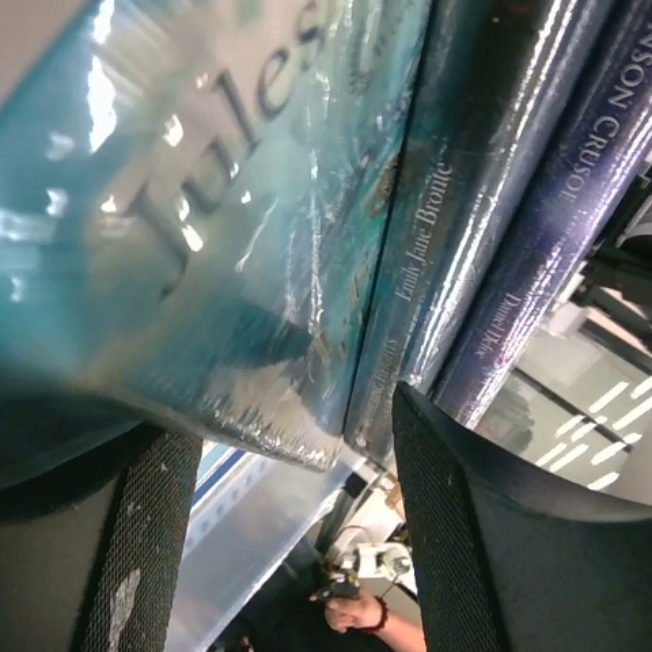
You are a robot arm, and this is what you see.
By how much, and which way, is the dark blue book @ (x=649, y=48) off to the side of the gripper (mm)? Answer in JSON. Count right as positive. Answer: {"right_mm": 77}
How far is the dark blue book @ (x=649, y=48) from where the picture was taken (mm)? Answer in JSON. Answer: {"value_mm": 112}
